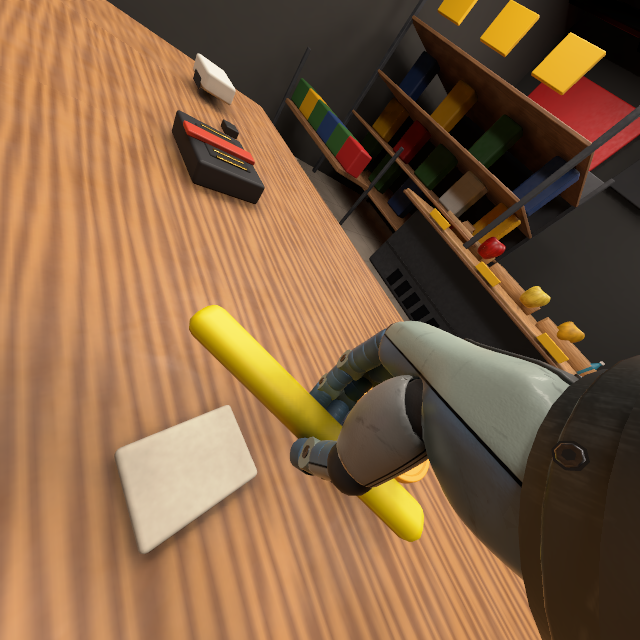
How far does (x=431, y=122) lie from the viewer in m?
2.83

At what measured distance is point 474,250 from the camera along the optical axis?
2.79 meters

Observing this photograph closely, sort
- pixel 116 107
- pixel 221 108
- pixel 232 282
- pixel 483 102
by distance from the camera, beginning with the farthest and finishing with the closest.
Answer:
1. pixel 483 102
2. pixel 221 108
3. pixel 116 107
4. pixel 232 282

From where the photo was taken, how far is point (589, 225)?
4164mm

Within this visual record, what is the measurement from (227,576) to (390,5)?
4812 millimetres

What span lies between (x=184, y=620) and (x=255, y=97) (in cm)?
420.6

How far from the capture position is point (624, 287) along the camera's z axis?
12.941ft

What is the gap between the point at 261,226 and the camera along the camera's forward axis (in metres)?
0.49

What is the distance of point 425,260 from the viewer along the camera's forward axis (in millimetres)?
2796

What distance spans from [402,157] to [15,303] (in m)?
4.35

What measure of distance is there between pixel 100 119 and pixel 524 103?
3.41m

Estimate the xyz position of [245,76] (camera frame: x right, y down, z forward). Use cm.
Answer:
(-85.9, -280.8, 286.6)

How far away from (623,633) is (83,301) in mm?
322

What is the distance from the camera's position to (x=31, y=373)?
18.1 cm

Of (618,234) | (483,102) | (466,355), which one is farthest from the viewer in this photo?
(618,234)

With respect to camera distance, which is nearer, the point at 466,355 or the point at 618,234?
the point at 466,355

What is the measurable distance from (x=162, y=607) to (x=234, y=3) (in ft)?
13.04

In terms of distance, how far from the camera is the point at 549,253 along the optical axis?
4511 mm

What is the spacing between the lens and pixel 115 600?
148mm

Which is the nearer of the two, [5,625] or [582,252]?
[5,625]

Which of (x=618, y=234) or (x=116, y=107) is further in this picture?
(x=618, y=234)

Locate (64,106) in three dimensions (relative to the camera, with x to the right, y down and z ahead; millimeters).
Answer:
(-361, -301, 351)

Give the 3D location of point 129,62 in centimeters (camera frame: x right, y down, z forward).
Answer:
(-41.6, -56.2, 54.3)
